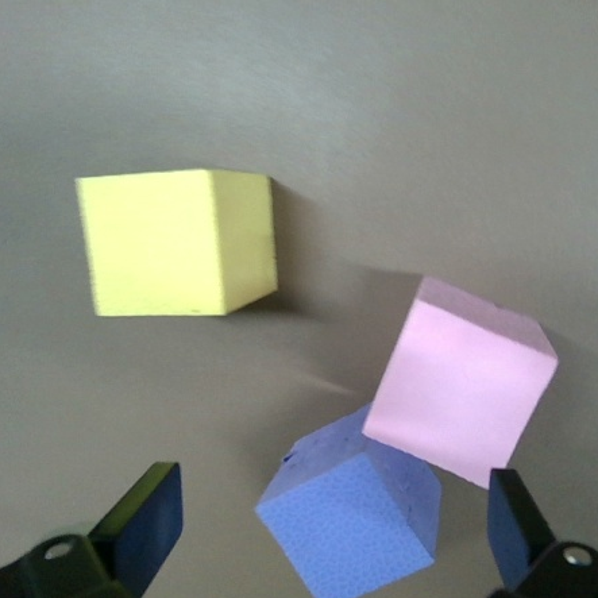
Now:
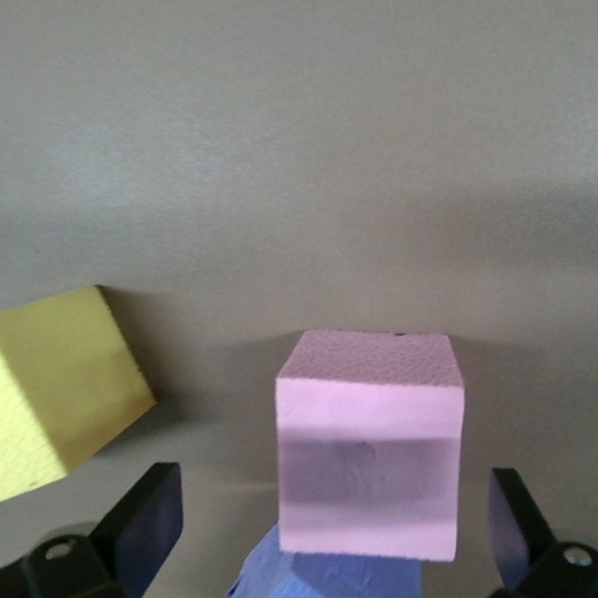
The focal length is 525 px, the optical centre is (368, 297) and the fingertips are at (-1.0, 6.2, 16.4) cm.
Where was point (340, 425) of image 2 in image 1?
[450, 354]
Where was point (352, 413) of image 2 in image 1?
[463, 348]
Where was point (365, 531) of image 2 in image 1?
[432, 442]
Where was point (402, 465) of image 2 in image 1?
[484, 402]
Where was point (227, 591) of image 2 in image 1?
[281, 458]
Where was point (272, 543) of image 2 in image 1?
[334, 433]
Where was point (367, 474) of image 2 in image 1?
[453, 399]
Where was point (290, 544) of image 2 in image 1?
[372, 430]
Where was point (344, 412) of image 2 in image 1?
[457, 345]
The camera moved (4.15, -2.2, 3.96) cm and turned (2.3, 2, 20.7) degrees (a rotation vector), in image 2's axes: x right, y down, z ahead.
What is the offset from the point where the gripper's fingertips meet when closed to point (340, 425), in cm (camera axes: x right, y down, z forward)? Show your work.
Match in image 1: (450, 354)
Lens distortion: small
Without the rotation = (450, 354) rotated by (-2.3, -2, -20.7) degrees = (451, 345)
Parallax in x = 451 − 340 = 111 px
Pixels from centre = 451 − 368 = 83 px
Depth = (focal length × move right − pixels from centre × move ahead) ÷ parallax = (525 × 4.15 − 83 × 3.96) ÷ 111 = (2178.75 − 328.68) ÷ 111 = 1850.07 ÷ 111 = 16.7 cm
Right of the camera = (x − centre x) × depth ÷ focal length = (340 − 368) × 16.7 ÷ 525 = -0.9 cm
Down from the camera = (y − centre y) × depth ÷ focal length = (425 − 297) × 16.7 ÷ 525 = 4.1 cm
Offset = (right, down, depth) − fingertips = (-0.9, 4.1, 16.7) − (-1.0, 6.2, 16.4) = (0.1, -2.1, 0.3) cm
Is that point where the fingertips would close? no
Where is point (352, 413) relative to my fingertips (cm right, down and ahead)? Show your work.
Match in image 1: (463, 348)
Lens distortion: small
Without the rotation = (463, 348) rotated by (-2.3, -2, -20.7) degrees = (460, 335)
Parallax in x = 460 − 352 = 108 px
Pixels from centre = 460 − 368 = 92 px
Depth = (focal length × move right − pixels from centre × move ahead) ÷ parallax = (525 × 4.15 − 92 × 3.96) ÷ 108 = (2178.75 − 364.32) ÷ 108 = 1814.43 ÷ 108 = 16.8 cm
Right of the camera = (x − centre x) × depth ÷ focal length = (352 − 368) × 16.8 ÷ 525 = -0.5 cm
Down from the camera = (y − centre y) × depth ÷ focal length = (413 − 297) × 16.8 ÷ 525 = 3.7 cm
Offset = (right, down, depth) − fingertips = (-0.5, 3.7, 16.8) − (-1.0, 6.2, 16.4) = (0.5, -2.5, 0.4) cm
Is that point where the fingertips would close? no
